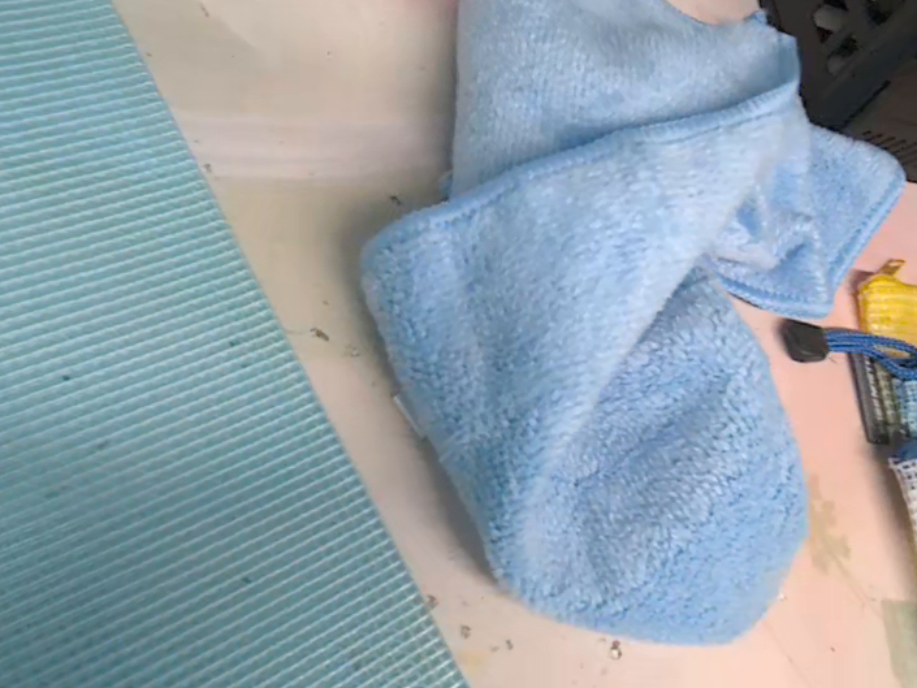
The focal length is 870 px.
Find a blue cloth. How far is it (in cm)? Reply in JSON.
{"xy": [656, 186], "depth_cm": 20.3}
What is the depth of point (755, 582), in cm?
22.9
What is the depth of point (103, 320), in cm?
19.6
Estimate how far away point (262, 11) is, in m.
0.241
